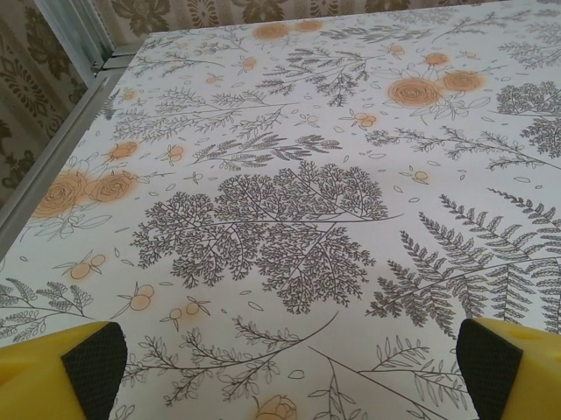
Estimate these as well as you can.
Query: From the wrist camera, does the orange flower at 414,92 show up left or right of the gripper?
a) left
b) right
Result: b
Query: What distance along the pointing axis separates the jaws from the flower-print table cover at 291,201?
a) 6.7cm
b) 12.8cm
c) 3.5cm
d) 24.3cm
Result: b
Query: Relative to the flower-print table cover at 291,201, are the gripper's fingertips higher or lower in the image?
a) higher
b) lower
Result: b
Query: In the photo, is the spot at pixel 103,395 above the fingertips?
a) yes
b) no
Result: b
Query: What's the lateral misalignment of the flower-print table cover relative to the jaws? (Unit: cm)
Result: 0.3cm right
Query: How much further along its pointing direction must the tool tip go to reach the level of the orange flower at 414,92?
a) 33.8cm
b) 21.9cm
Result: b
